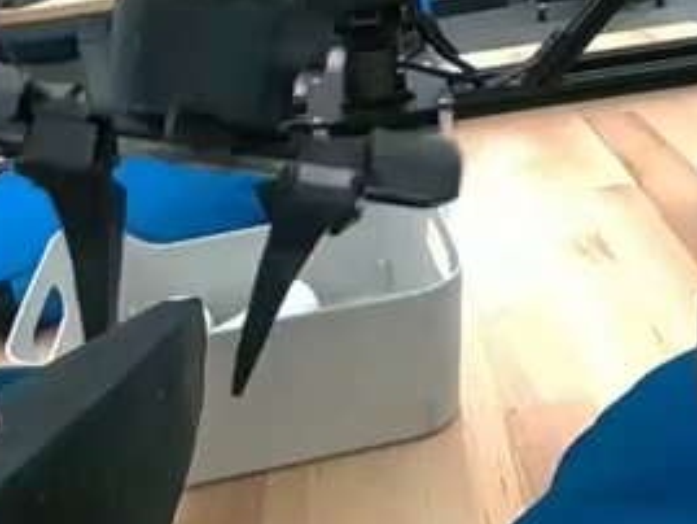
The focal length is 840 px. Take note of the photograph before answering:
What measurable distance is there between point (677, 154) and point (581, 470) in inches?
16.03

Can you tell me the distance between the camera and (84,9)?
74.58 inches

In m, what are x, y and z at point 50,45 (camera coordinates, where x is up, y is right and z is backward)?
(0.597, -0.819, -2.298)

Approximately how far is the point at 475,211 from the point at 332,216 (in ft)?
1.067

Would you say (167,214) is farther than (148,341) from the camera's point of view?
Yes

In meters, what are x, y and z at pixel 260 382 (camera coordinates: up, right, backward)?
(-0.052, -0.038, -0.375)

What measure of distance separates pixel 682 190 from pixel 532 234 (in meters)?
0.116

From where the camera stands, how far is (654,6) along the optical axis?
3.512 m

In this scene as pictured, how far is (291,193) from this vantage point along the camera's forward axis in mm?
280

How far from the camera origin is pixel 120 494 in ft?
0.271

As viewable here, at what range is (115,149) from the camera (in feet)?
0.951

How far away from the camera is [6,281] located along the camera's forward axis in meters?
0.506

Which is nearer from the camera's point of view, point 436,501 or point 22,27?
point 436,501

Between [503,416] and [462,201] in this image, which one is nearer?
[503,416]

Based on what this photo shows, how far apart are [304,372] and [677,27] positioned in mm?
637

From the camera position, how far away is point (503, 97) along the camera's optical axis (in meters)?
0.730

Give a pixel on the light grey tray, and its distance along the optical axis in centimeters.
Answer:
(322, 317), 35.8 centimeters

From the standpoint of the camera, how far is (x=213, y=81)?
238 millimetres
